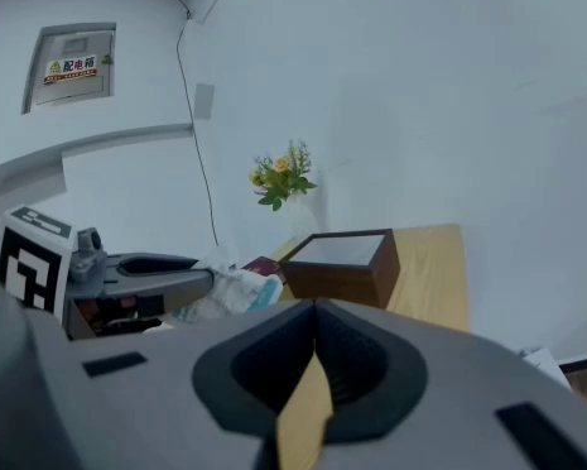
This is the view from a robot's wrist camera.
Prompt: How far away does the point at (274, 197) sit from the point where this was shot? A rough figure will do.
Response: 51 cm.

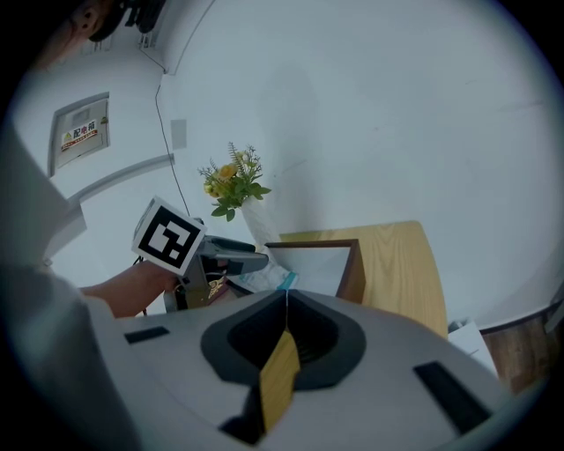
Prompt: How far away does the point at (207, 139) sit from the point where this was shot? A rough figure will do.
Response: 57 cm.

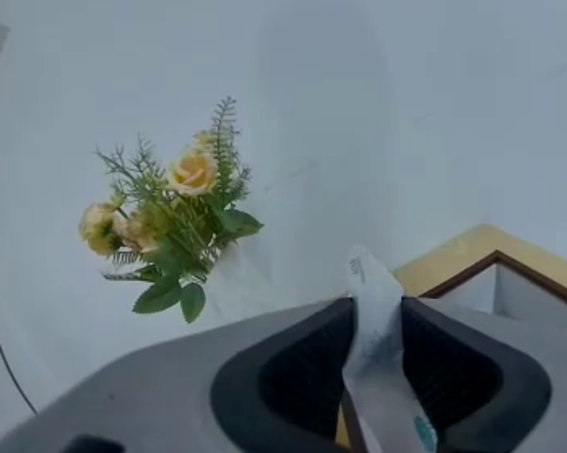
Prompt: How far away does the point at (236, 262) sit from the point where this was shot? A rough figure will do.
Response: 27 cm.

